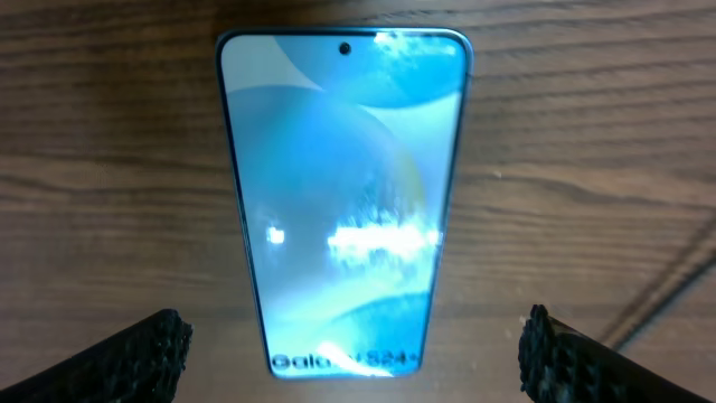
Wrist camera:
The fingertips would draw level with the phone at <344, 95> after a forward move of 4 cm.
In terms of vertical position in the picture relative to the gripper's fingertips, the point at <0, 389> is further down.
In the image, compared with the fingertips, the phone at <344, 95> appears higher.
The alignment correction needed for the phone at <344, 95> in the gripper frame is 0 cm to the left and 5 cm up.
